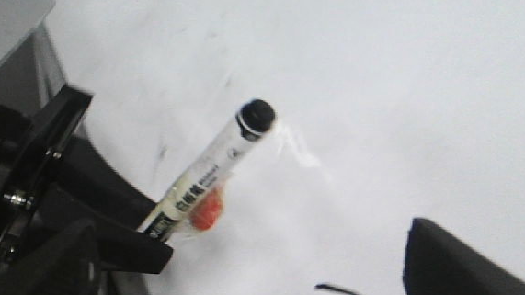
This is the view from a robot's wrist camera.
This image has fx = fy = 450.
Forward distance along the approach axis, fingertips to the marker at <252, 120>? No need to be exact.
Projected onto the approach axis, the distance from the fingertips to the marker at <252, 120> comes to 6 cm.
Given the wrist camera frame, should the end effector be moved up or down to point directly at the marker at <252, 120>?
From the wrist cam's viewpoint, getting the tool on the marker at <252, 120> means going up.
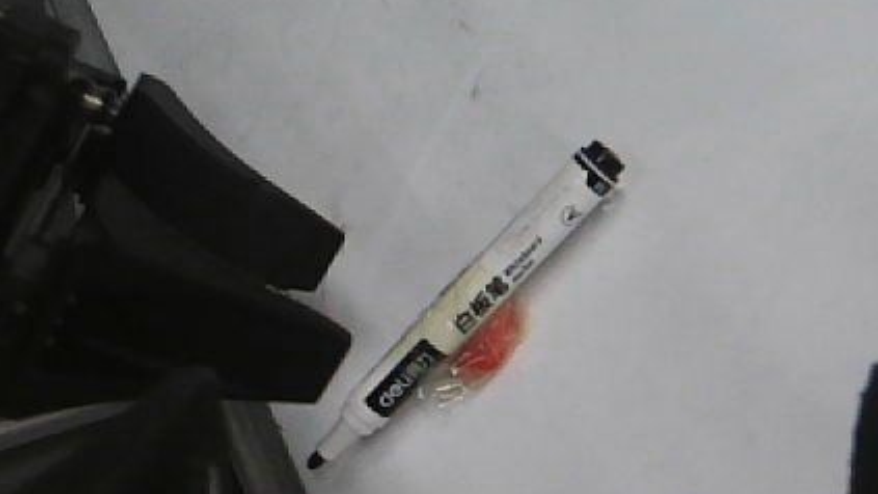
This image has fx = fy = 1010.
Forward distance along the approach axis, fingertips to the marker at <586, 179>? No need to be exact.
Projected onto the approach axis, the distance from the fingertips to the marker at <586, 179> comes to 17 cm.
